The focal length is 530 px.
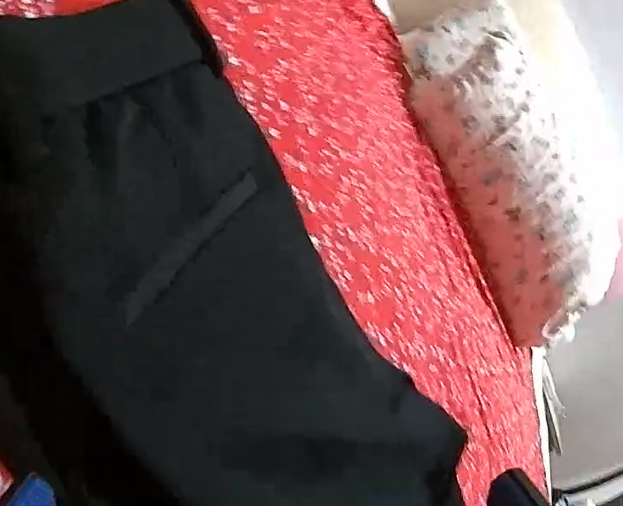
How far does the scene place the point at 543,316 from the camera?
119.0 cm

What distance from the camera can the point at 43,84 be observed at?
0.135 metres

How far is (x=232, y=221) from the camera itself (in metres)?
0.214

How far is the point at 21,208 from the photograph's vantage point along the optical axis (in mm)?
122

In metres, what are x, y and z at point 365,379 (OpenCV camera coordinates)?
(0.032, 0.074, 0.303)

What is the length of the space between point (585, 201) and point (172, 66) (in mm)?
1181

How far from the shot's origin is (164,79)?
0.197 metres

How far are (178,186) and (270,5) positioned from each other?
0.399 metres

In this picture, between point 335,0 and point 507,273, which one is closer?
point 335,0

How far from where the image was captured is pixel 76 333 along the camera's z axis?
125 mm

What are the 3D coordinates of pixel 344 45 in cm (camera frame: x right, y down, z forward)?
(5.5, -32.5, 78.2)

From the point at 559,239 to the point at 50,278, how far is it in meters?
1.186

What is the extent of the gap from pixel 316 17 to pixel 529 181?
639 millimetres

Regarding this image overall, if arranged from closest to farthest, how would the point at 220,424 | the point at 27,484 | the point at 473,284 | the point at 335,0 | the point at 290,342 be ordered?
the point at 27,484 → the point at 220,424 → the point at 290,342 → the point at 335,0 → the point at 473,284

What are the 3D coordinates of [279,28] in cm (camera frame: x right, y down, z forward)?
(-2.9, -22.7, 49.8)

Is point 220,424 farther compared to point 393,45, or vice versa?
point 393,45

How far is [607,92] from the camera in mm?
1616

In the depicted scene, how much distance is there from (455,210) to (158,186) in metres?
0.978

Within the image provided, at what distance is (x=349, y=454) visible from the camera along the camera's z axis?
26.1 centimetres

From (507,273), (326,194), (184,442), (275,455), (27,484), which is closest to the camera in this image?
(27,484)

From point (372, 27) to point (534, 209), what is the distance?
532mm

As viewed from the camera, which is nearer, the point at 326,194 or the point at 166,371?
the point at 166,371

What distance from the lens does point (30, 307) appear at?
117 mm
